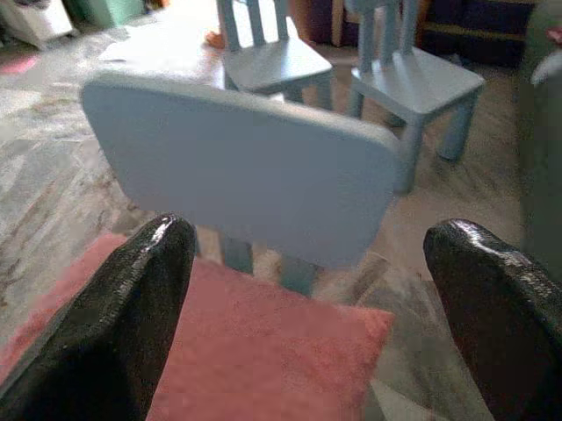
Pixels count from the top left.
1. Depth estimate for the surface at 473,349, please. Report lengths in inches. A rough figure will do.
roughly 3 inches
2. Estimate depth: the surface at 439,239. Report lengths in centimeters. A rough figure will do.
roughly 10 centimeters
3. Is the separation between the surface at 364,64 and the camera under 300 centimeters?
yes
